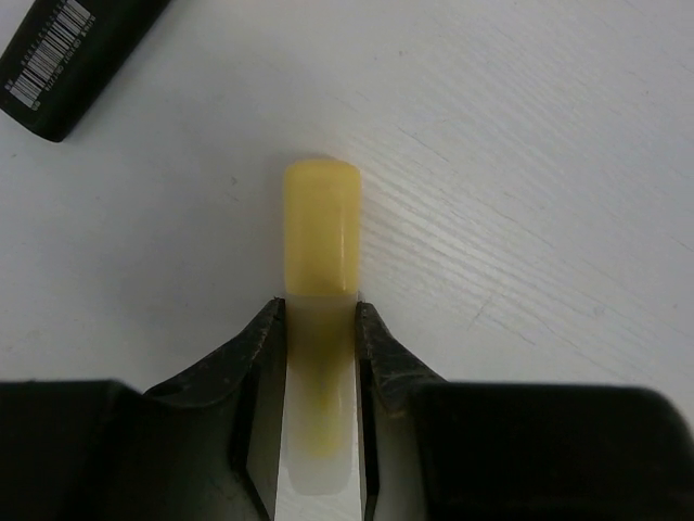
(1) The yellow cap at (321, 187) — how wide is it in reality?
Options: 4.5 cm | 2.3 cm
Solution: 2.3 cm
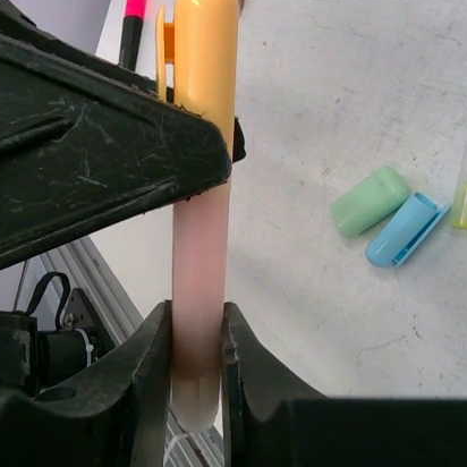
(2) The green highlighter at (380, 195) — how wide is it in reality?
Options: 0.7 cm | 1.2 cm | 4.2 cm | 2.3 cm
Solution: 2.3 cm
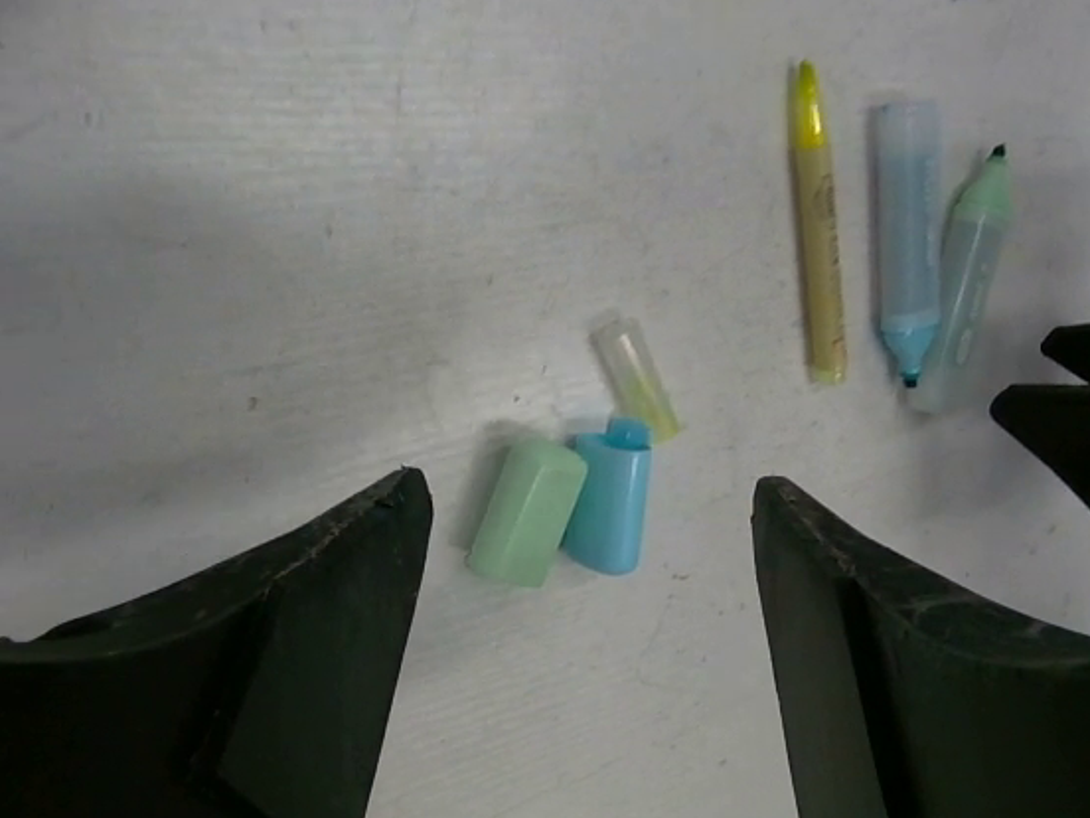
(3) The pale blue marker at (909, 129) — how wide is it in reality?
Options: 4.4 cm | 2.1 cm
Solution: 2.1 cm
